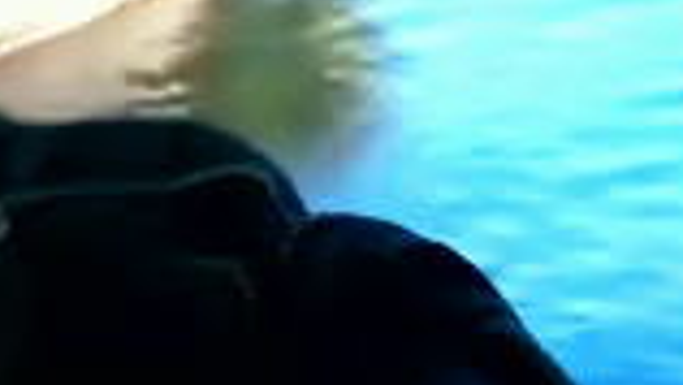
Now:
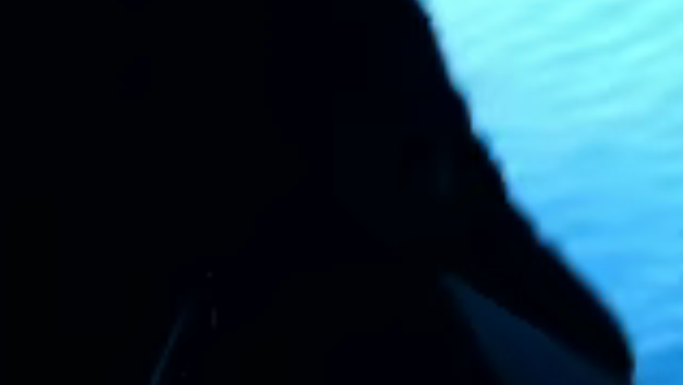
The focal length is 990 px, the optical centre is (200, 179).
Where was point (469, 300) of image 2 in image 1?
on the gripper
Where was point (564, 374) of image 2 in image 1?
on the gripper
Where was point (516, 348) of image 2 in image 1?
on the gripper
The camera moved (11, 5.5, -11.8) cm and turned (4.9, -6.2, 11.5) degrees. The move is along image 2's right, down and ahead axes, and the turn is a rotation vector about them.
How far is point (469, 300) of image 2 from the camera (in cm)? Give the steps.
In image 1: it moves with the camera, so can't triangulate
Estimated depth ≈ 15.0 cm
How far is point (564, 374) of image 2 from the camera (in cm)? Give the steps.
In image 1: it moves with the camera, so can't triangulate
Estimated depth ≈ 12.4 cm
